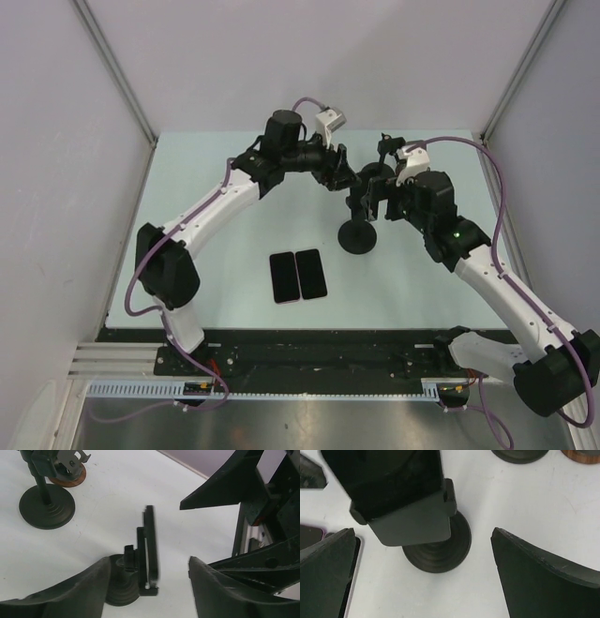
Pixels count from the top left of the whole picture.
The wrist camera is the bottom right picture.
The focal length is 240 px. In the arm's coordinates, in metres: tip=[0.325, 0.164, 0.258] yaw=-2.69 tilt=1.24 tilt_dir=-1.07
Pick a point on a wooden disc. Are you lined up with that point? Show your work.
Wooden disc: at (572, 450)
Going straight down, the gripper lands at: (448, 568)
Error right in the image: about 0.213 m
Error up in the image: about 0.182 m
Image right, in the arm's axes = (cos(yaw), sin(yaw)) = (cos(-2.69), sin(-2.69)) = (-0.900, -0.436)
Image up, in the arm's axes = (-sin(yaw), cos(yaw)) = (0.436, -0.900)
Move = error right * image right + error up * image up = 0.213 * (-0.900, -0.436) + 0.182 * (0.436, -0.900) = (-0.112, -0.257) m
New position = tip + move = (0.325, 0.164) + (-0.112, -0.257) = (0.213, -0.093) m
Distance to move = sqrt((-0.112)^2 + (-0.257)^2) = 0.280 m
Lined up (within 0.02 m)? 0.280 >= 0.02, so no
